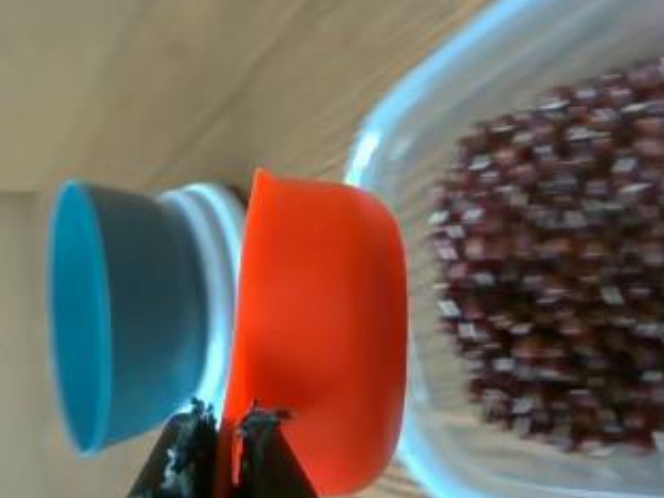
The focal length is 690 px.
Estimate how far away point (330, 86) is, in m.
0.354
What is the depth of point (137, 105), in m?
0.654
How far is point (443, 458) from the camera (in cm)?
18.1
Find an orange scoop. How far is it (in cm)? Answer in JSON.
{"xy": [320, 337], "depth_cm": 11.6}
